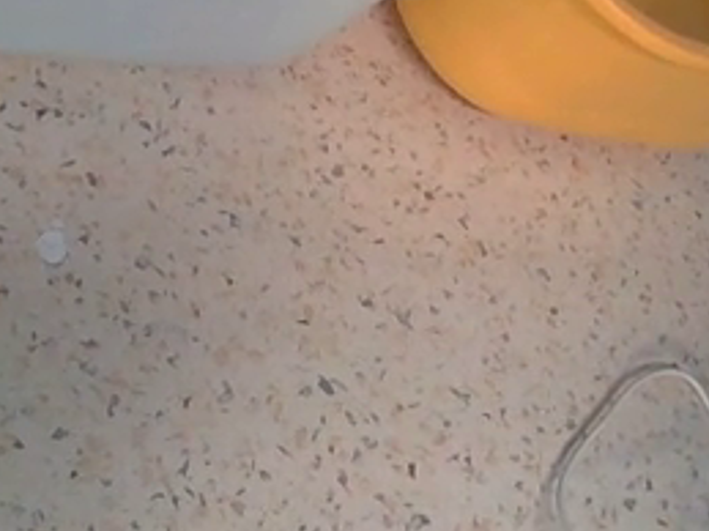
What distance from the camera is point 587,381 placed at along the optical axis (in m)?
0.30

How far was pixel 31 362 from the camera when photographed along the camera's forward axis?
0.21m

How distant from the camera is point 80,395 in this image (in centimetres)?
21.8

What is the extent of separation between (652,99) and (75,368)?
16.7cm

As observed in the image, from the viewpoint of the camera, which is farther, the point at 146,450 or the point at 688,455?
the point at 688,455

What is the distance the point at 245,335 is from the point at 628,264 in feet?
0.45

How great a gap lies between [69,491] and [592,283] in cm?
17.0

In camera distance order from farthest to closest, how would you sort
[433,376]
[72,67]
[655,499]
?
[655,499]
[433,376]
[72,67]

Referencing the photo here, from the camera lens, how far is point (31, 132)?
9.08 inches

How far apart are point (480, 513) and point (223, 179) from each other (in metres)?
0.10

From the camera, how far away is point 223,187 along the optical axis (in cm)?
25.5

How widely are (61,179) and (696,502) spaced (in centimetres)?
19.7

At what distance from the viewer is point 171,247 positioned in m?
0.24

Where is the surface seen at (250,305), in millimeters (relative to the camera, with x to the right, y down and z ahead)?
(-25, 9, 249)

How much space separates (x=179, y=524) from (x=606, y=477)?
12.6 cm

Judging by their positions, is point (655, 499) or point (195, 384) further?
point (655, 499)

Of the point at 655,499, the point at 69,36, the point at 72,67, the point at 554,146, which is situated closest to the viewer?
the point at 69,36

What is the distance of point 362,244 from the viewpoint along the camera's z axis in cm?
27.4

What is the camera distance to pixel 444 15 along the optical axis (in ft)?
0.92

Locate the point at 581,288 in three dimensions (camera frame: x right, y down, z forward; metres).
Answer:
(0.064, 0.006, 0.315)

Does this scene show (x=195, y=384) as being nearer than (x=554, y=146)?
Yes

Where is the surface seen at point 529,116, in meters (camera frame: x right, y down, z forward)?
(0.048, -0.042, 0.302)

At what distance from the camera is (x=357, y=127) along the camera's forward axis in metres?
0.29
